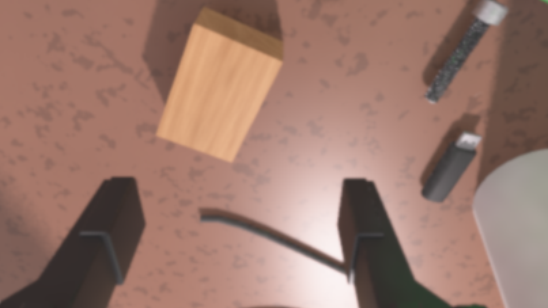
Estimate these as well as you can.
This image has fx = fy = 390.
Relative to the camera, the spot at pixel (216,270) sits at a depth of 226mm.
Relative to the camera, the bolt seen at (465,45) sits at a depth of 130mm.
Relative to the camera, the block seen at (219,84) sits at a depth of 131mm.
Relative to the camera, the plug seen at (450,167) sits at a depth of 162mm.
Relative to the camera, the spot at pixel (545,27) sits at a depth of 132mm.
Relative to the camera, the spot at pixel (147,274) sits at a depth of 230mm.
